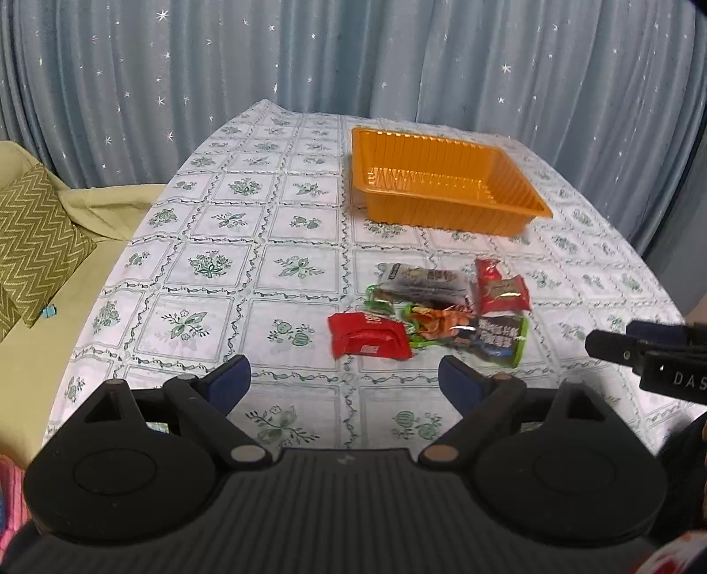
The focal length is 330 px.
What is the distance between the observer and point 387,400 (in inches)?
9.63

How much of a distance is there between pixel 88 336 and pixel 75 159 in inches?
40.73

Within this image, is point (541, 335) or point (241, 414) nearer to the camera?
point (241, 414)

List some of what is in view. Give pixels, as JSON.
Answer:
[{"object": "zigzag cushion", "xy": [31, 239]}]

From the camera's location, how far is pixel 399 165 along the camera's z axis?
53.4 centimetres

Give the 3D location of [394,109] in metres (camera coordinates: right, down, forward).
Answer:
(0.137, -0.464, 0.813)

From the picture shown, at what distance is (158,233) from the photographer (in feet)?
1.233

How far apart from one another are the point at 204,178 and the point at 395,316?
1.242ft

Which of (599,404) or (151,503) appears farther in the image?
(599,404)

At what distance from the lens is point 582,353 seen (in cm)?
28.3

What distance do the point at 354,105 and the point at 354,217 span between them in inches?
23.34

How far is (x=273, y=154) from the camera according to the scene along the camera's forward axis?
0.548 meters

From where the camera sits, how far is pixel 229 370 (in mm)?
118

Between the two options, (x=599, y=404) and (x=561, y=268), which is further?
(x=561, y=268)

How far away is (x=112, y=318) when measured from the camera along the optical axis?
0.270 metres

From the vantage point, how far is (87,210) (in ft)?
2.684

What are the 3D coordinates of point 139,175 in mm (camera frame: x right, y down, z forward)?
(-704, -358, 937)

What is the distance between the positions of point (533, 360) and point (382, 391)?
15.6 centimetres
